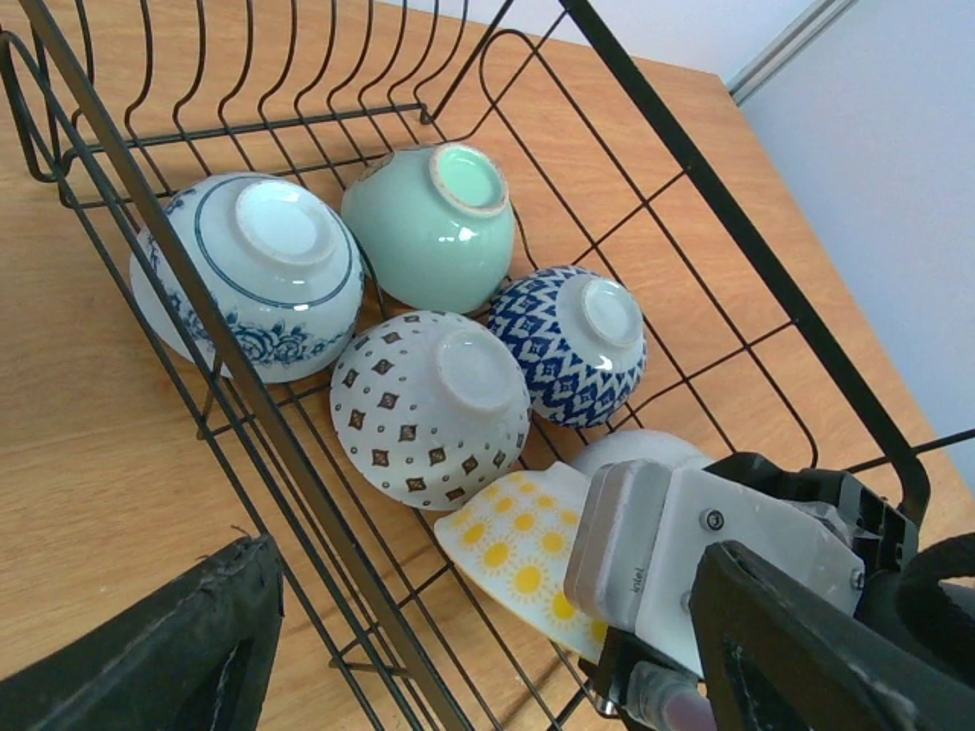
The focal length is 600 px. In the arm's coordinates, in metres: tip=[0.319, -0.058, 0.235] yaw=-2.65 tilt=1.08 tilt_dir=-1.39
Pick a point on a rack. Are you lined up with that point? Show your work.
Rack: pixel (329, 84)
Spot straight below the gripper: (238, 662)
Error right in the image ≈ -0.022 m (measured in the arm's xy plane; from this camera angle, the point appears right of the landing spot)
Error up in the image ≈ 0.381 m
Image right, in the arm's axes = (cos(yaw), sin(yaw)) = (cos(-2.65), sin(-2.65)) = (-0.882, -0.472)
Image up, in the arm's axes = (-sin(yaw), cos(yaw)) = (0.472, -0.882)
Move = error right × image right + error up × image up = -0.022 × (-0.882, -0.472) + 0.381 × (0.472, -0.882) = (0.199, -0.326) m
Target = tip + move = (0.319, -0.058) + (0.199, -0.326) = (0.518, -0.384) m
Distance to move = √(0.199² + (-0.326)²) = 0.382 m
Lined up (within 0.02 m)? 0.382 ≥ 0.02, so no
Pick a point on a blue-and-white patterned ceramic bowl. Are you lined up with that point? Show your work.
Blue-and-white patterned ceramic bowl: pixel (570, 326)
Spot straight below the gripper: (238, 662)
Error right in the image ≈ 0.142 m
Error up in the image ≈ 0.187 m
Image right, in the arm's axes = (cos(yaw), sin(yaw)) = (cos(-2.65), sin(-2.65)) = (-0.882, -0.472)
Image up, in the arm's axes = (-sin(yaw), cos(yaw)) = (0.472, -0.882)
Move = error right × image right + error up × image up = 0.142 × (-0.882, -0.472) + 0.187 × (0.472, -0.882) = (-0.037, -0.232) m
Target = tip + move = (0.319, -0.058) + (-0.037, -0.232) = (0.282, -0.290) m
Distance to move = √((-0.037)² + (-0.232)²) = 0.235 m
Lined up (within 0.02 m)? 0.235 ≥ 0.02, so no
